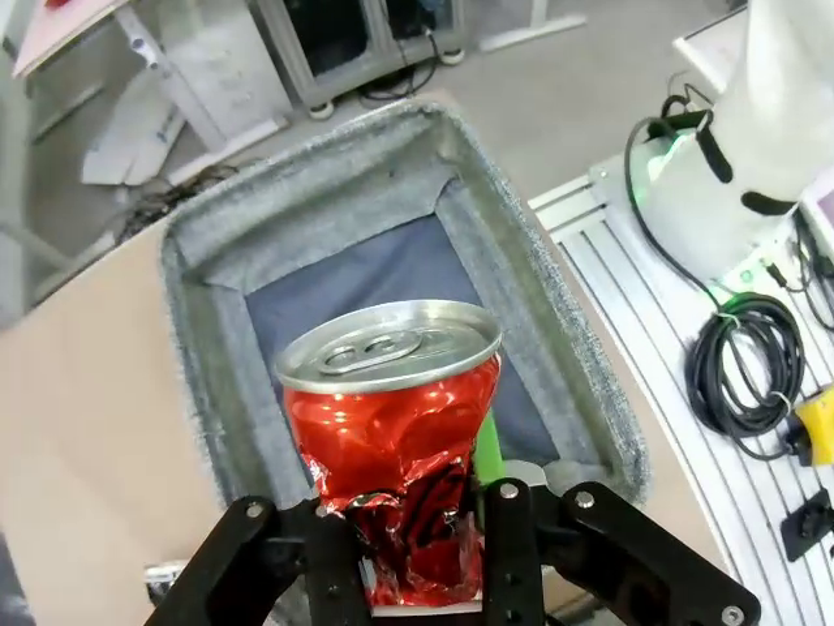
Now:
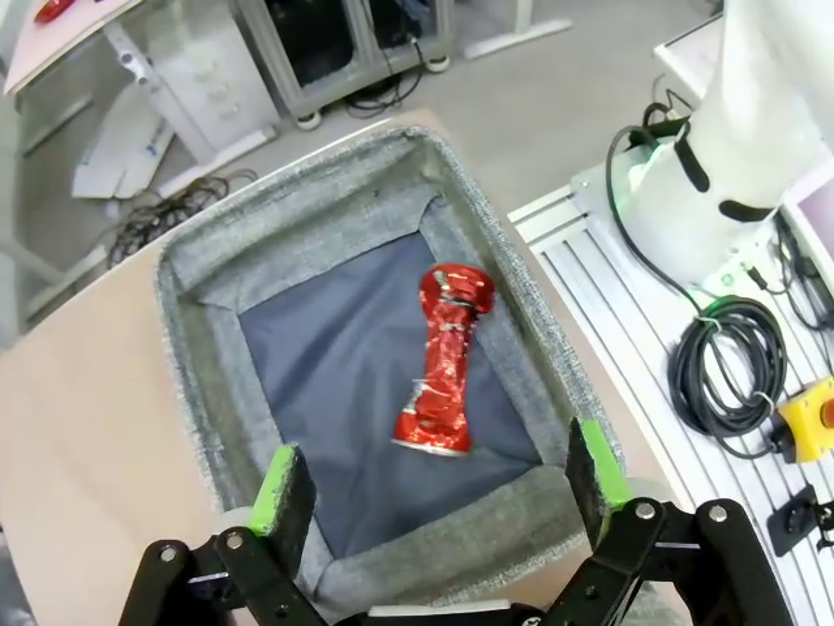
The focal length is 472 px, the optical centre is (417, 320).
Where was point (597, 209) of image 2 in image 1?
[615, 200]
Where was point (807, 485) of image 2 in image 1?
[821, 489]
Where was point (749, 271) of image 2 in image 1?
[769, 268]
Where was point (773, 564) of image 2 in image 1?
[785, 568]
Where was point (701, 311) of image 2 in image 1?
[720, 306]
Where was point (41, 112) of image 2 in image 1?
[51, 98]
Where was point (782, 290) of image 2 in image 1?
[800, 288]
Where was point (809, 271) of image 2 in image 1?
[827, 272]
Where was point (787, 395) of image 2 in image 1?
[804, 397]
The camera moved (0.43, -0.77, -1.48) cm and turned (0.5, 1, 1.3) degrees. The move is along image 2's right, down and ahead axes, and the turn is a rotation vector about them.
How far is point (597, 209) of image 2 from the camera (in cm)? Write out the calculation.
Same point in image 1: (615, 200)
Lens distortion: too large to triangulate
Estimated depth ≈ 51.9 cm
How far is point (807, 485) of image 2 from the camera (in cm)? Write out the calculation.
Same point in image 1: (821, 489)
Lens distortion: too large to triangulate
Estimated depth ≈ 40.0 cm
